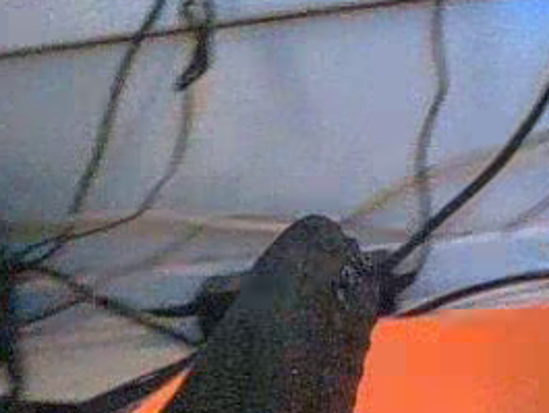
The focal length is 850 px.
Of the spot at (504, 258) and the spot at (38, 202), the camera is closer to the spot at (504, 258).
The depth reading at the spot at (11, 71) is 641 mm.
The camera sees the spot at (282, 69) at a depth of 586 mm.
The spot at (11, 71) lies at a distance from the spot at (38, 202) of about 96 mm.
